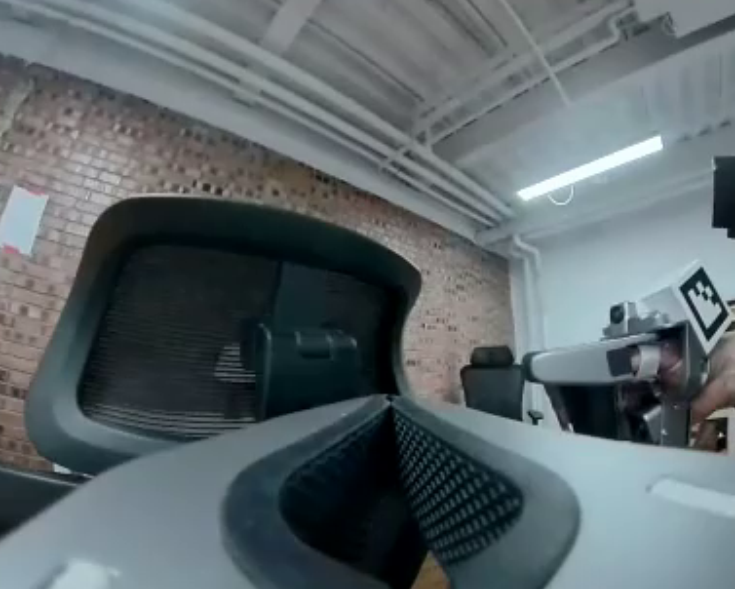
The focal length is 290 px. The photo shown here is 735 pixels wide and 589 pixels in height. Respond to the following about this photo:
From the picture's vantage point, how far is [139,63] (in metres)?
1.186

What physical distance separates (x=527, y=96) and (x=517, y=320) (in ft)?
8.448

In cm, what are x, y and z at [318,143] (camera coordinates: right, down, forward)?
(-37.3, -110.6, 197.1)

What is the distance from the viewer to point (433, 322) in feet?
8.237

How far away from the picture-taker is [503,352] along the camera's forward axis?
2173 millimetres

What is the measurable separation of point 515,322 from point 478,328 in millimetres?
838

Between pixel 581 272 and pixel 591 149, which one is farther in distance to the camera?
pixel 581 272

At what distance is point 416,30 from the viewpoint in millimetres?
1332

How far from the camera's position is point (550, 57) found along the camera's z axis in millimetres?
1321

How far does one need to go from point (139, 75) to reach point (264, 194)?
1.085 metres

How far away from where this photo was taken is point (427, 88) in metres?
1.784

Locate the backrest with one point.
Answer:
[215,322]

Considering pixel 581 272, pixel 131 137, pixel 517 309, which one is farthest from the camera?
pixel 517 309

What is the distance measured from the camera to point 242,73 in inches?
50.17

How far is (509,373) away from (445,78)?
7.338ft

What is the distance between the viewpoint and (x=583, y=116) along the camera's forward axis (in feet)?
5.801

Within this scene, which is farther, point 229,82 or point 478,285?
point 478,285

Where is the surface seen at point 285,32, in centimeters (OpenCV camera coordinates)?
(-47.2, -139.4, 118.8)
